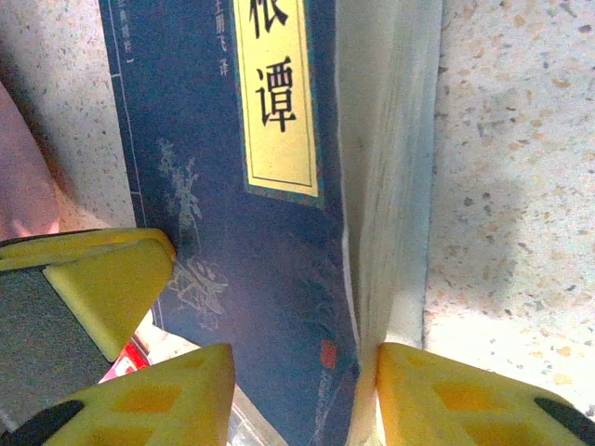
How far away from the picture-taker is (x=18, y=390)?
103mm

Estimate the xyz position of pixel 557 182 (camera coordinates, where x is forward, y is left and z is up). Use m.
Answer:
(0.087, -0.063, 0.011)

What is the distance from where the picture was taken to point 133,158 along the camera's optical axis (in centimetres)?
15.9

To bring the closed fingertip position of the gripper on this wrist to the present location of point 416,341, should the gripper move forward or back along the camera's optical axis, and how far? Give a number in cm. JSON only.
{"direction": "forward", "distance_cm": 2.5}

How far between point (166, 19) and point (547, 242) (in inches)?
5.34

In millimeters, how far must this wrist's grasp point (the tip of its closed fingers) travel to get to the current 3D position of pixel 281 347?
36

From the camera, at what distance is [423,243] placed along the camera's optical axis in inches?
4.25

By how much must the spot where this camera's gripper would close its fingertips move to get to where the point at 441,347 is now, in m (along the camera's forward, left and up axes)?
(0.021, -0.043, -0.004)

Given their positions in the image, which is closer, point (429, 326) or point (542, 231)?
point (542, 231)

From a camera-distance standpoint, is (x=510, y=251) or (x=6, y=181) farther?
(x=6, y=181)

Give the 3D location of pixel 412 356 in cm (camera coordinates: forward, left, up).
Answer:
(8.1, -2.5, -2.9)

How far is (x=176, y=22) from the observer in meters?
0.121

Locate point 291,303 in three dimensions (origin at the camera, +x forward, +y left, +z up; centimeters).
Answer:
(11.7, 0.2, -2.5)

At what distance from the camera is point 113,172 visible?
0.181 metres

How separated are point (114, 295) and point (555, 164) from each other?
0.417 feet

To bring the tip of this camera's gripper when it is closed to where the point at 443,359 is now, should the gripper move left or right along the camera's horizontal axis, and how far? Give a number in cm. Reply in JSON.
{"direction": "right", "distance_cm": 3.0}

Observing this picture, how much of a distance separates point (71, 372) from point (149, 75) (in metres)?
0.105

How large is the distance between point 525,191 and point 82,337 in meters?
0.130

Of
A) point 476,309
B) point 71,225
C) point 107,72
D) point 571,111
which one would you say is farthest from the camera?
point 71,225

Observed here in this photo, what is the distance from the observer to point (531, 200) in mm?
91

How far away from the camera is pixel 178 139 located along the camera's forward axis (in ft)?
0.442

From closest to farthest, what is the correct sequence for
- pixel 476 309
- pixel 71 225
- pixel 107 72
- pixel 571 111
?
pixel 571 111, pixel 476 309, pixel 107 72, pixel 71 225

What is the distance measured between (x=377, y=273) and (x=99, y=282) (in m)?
0.082

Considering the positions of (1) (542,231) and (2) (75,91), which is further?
(2) (75,91)

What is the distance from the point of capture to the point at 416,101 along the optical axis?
9.5cm

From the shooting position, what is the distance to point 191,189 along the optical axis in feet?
0.446
